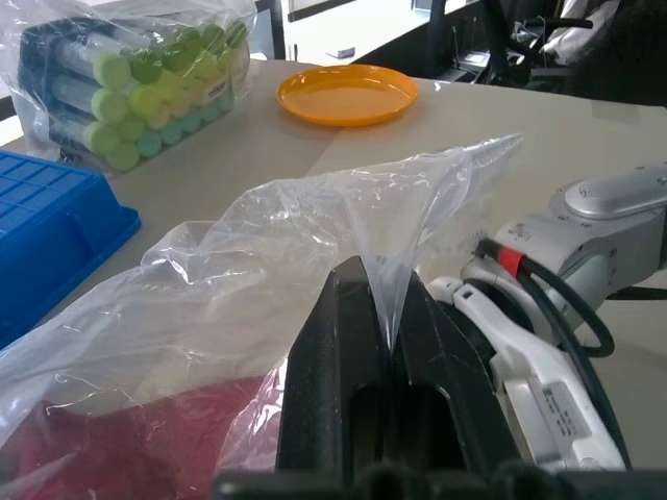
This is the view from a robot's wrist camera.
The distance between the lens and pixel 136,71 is 37.9 centimetres.
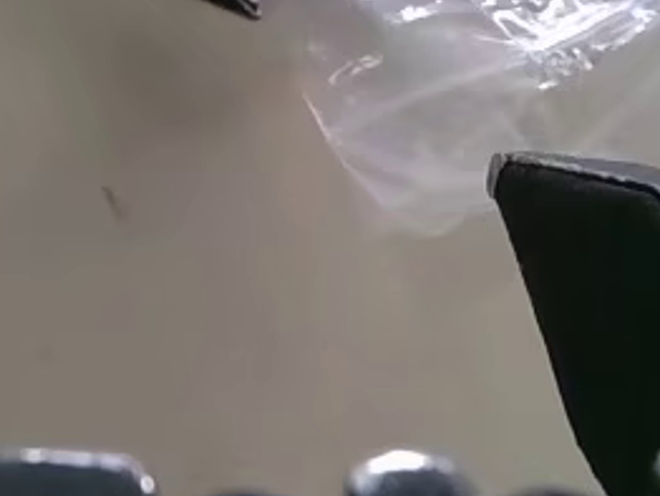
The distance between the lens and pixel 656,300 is 8.2 centimetres.
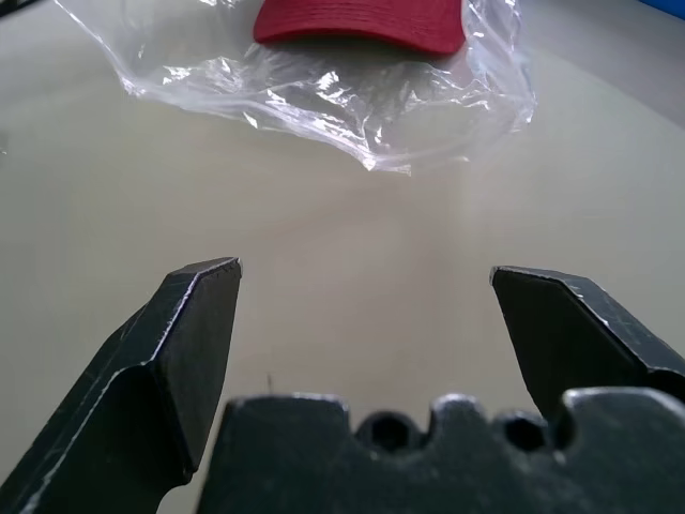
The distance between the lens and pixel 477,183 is 18.6 centimetres.
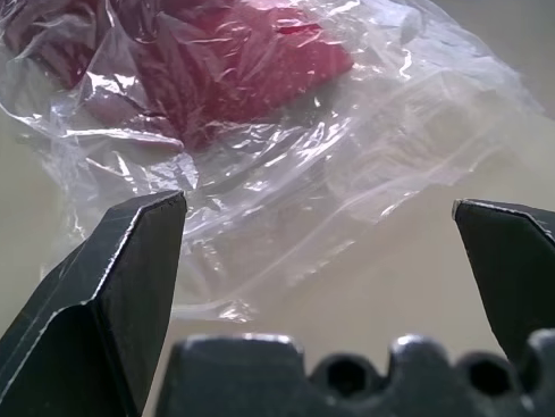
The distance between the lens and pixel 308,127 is 17.4 centimetres.
